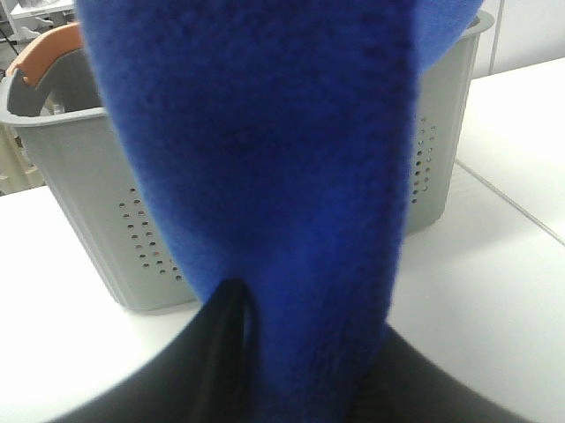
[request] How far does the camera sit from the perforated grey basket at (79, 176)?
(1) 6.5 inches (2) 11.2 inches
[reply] 2
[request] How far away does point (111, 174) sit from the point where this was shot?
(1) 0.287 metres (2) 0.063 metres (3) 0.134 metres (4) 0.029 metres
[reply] 1
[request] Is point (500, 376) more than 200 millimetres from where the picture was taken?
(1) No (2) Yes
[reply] 2
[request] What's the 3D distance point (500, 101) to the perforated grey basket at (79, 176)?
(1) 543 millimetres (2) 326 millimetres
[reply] 1
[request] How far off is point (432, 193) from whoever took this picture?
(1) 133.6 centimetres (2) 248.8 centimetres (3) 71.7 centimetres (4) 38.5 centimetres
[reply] 4
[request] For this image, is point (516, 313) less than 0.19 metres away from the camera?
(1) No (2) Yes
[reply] 1
